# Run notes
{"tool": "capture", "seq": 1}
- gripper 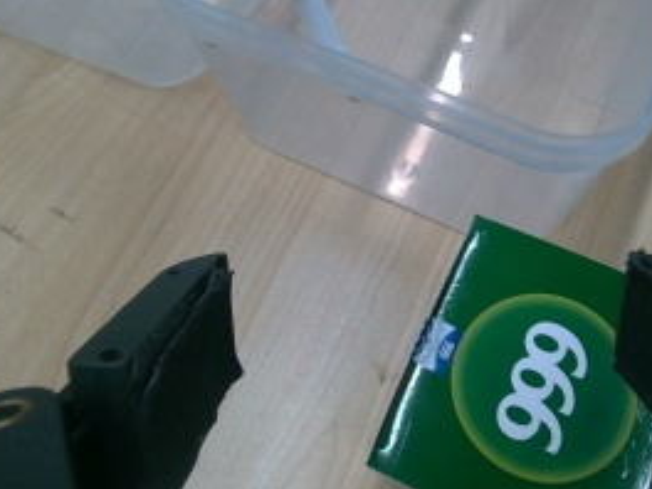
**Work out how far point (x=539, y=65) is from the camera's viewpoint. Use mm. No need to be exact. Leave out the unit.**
277

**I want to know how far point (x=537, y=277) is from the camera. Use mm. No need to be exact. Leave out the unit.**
158

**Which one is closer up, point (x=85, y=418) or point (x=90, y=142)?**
point (x=85, y=418)

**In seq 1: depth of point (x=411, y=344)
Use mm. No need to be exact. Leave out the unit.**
232

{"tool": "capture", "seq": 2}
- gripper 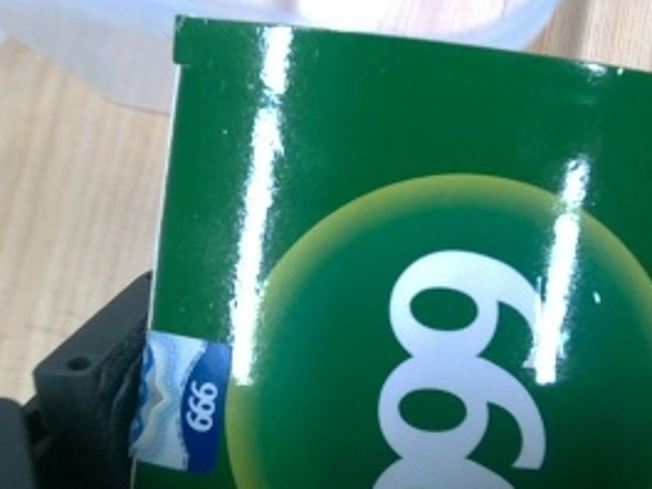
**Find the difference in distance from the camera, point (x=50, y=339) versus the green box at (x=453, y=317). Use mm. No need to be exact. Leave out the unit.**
155

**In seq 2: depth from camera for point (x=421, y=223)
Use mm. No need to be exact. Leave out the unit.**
68

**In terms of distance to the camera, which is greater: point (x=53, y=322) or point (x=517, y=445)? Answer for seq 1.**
point (x=53, y=322)

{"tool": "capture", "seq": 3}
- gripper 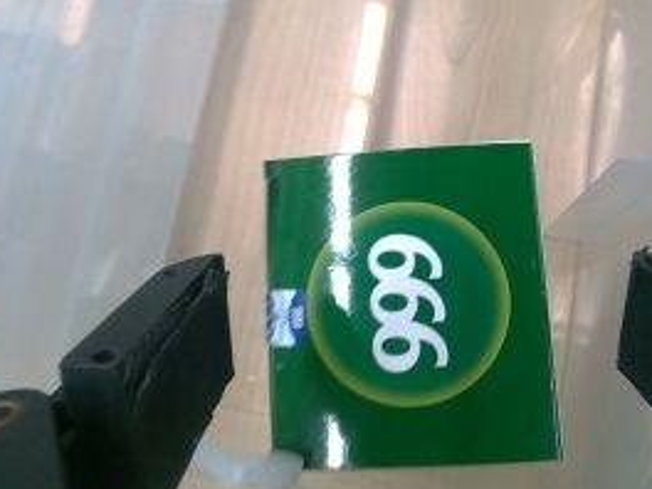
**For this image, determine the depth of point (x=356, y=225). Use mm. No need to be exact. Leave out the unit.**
144

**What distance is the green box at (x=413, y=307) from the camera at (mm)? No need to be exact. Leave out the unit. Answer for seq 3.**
138

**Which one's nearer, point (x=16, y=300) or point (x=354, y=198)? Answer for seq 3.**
point (x=354, y=198)

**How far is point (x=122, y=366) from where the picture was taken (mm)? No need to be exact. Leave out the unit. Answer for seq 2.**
73

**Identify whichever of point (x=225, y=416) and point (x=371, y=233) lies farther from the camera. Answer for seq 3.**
point (x=225, y=416)

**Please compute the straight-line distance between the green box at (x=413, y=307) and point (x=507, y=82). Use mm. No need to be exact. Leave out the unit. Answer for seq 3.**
146

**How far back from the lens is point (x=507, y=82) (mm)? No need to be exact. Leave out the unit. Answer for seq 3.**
236

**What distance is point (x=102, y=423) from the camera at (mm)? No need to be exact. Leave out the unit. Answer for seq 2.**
68

